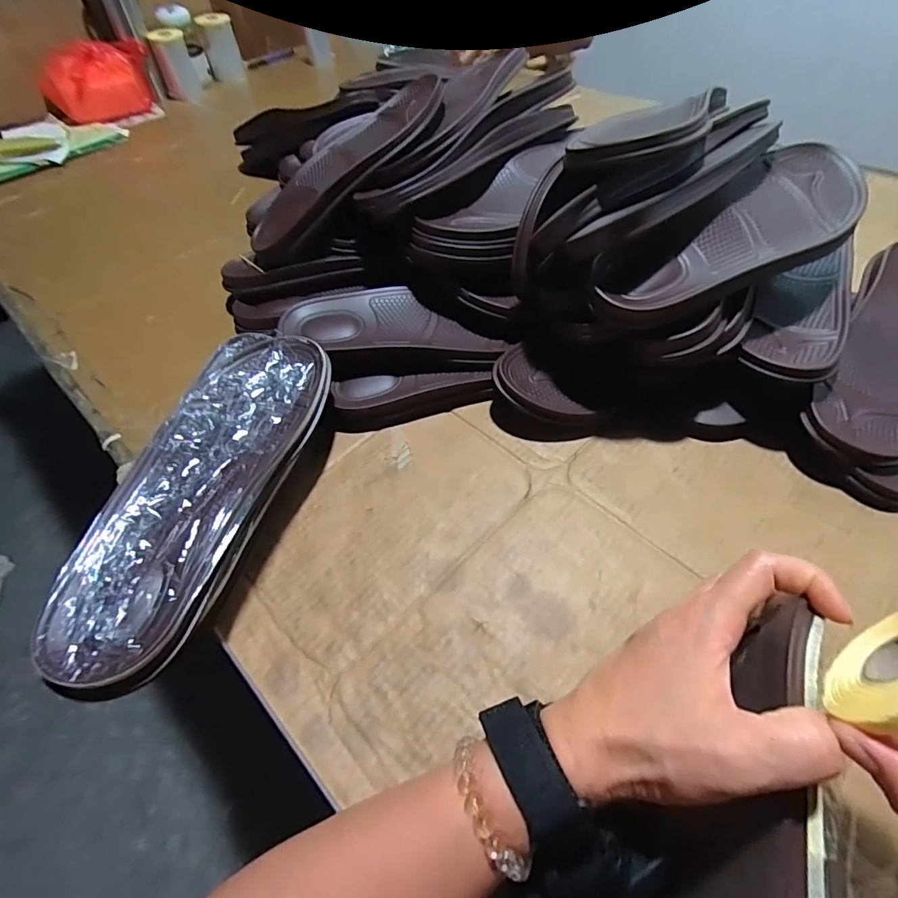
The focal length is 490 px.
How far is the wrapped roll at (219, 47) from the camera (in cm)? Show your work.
Edge pixels: (210, 12), (233, 83)
True size: about 16.0 cm
Size in the image = sqrt((233 - 210)^2 + (83 - 12)^2) = 75 px
Distance = focal length * true size / size in the image = 490 * 16.0 / 75 = 104.5 cm
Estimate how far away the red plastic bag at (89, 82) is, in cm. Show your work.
Edge pixels: (39, 82), (150, 82)
True size: about 21.3 cm
Size in the image = 150 - 39 = 111 px
Distance = focal length * true size / size in the image = 490 * 21.3 / 111 = 94.0 cm
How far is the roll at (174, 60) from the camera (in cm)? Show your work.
Edge pixels: (161, 28), (188, 101)
True size: about 15.7 cm
Size in the image = sqrt((188 - 161)^2 + (101 - 28)^2) = 78 px
Distance = focal length * true size / size in the image = 490 * 15.7 / 78 = 98.6 cm
